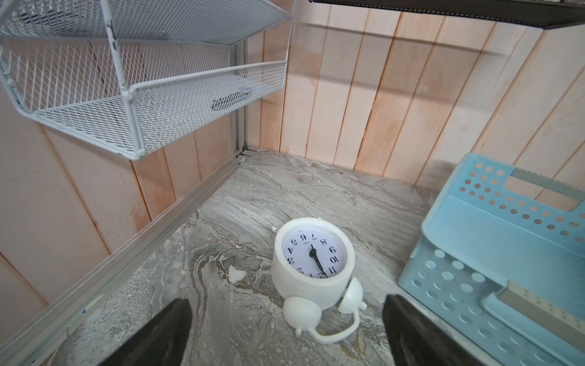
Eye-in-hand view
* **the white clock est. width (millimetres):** 78
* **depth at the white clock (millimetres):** 224
